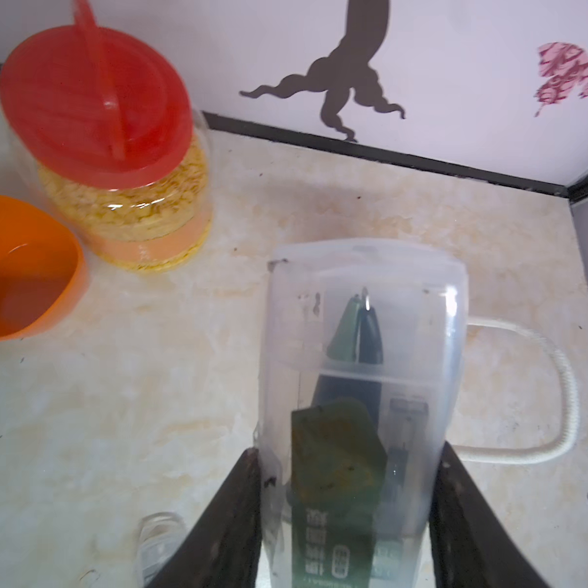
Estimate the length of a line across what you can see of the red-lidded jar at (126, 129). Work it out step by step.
Actual size ≈ 13.8 cm
Edge pixels: (49, 202), (180, 79)
Size in the image = sqrt((180 - 49)^2 + (202 - 79)^2) = 180 px
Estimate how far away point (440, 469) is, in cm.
8.6
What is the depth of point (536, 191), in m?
0.70
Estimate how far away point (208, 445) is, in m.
0.37
